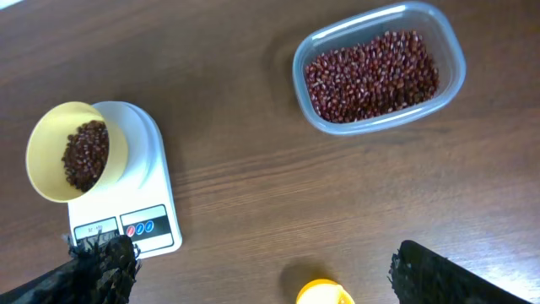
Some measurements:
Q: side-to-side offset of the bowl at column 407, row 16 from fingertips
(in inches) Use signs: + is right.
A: 5.7
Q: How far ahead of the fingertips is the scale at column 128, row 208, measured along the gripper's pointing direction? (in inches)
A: 8.8
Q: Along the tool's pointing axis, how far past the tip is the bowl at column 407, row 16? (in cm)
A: 24.7
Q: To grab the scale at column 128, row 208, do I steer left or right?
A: left
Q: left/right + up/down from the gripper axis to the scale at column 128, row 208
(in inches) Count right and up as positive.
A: (-7.3, -5.8)
